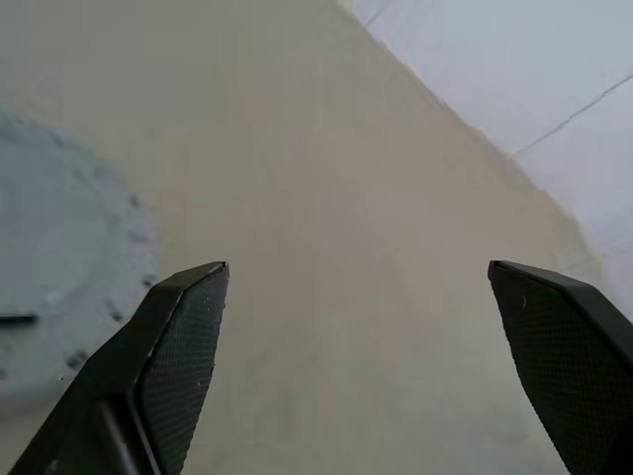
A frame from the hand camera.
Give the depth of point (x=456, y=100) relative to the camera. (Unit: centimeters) Close to 73.6 cm.
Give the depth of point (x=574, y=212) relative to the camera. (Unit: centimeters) Close to 84.1 cm.
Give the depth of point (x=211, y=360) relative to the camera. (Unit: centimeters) Close to 9.2 cm.
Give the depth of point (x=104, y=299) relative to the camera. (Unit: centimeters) Close to 14.9 cm.
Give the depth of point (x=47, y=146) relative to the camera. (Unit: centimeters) Close to 17.4 cm.
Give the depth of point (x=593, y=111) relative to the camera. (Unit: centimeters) Close to 72.2 cm.
